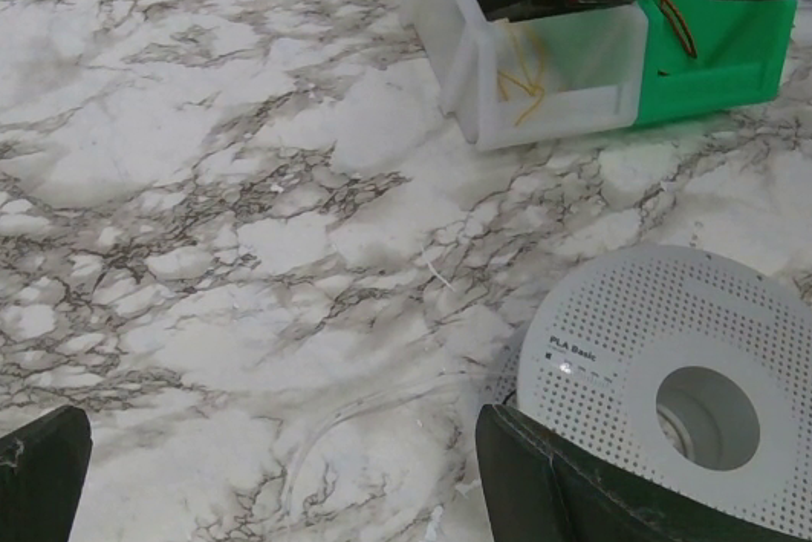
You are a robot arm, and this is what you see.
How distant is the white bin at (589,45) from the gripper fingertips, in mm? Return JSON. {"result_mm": 429}
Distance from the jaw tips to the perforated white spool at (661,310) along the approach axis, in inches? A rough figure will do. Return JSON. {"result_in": 6}
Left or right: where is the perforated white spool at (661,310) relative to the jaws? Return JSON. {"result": "right"}
